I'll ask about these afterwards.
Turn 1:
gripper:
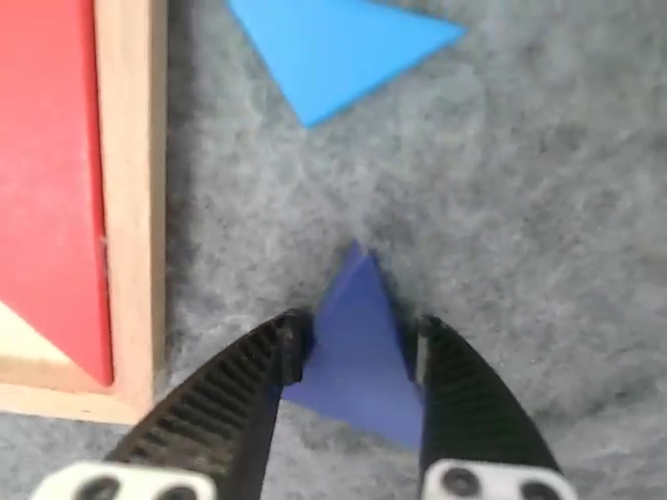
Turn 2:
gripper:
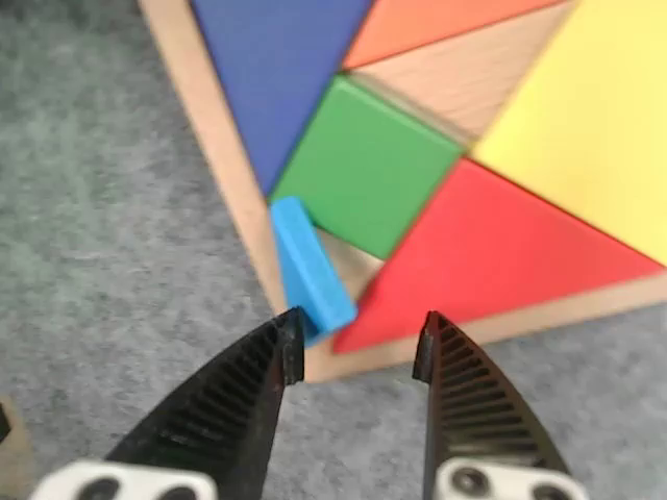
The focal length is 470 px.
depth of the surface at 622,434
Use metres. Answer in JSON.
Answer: {"estimate_m": 0.179}
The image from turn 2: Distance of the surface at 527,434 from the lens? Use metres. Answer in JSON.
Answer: {"estimate_m": 0.085}
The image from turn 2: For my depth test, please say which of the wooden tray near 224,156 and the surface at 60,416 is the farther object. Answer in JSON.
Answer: {"estimate": "surface at 60,416"}
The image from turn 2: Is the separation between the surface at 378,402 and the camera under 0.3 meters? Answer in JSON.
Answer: {"estimate": true}
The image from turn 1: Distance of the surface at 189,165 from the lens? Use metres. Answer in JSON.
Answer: {"estimate_m": 0.101}
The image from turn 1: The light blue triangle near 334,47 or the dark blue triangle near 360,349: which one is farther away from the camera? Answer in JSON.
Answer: {"estimate": "dark blue triangle"}
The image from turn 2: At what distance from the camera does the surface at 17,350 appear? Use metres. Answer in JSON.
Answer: {"estimate_m": 0.152}
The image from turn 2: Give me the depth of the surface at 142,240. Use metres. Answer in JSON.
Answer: {"estimate_m": 0.135}
